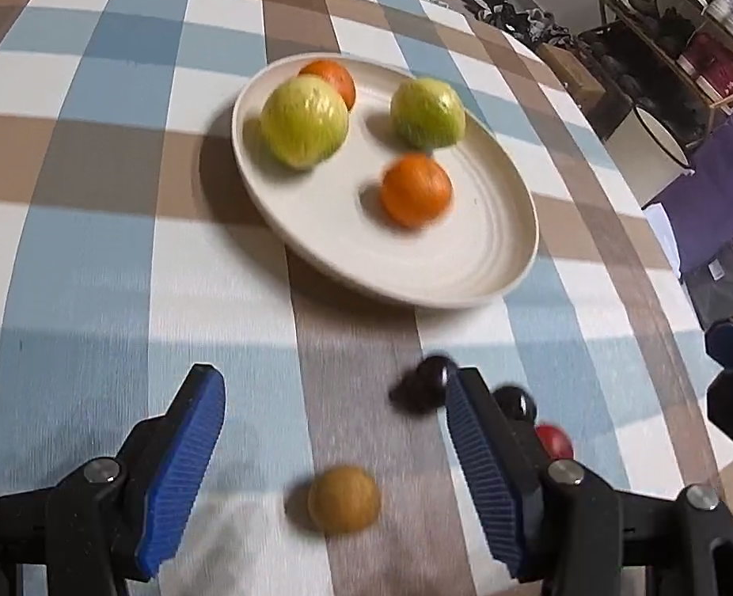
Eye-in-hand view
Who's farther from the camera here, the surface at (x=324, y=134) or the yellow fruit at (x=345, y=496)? surface at (x=324, y=134)
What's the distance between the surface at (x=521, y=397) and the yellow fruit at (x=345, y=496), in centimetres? 10.4
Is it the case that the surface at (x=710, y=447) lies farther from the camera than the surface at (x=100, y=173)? Yes.
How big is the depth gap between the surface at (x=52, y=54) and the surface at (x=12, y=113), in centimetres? 3.3
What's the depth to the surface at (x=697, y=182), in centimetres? 116.2
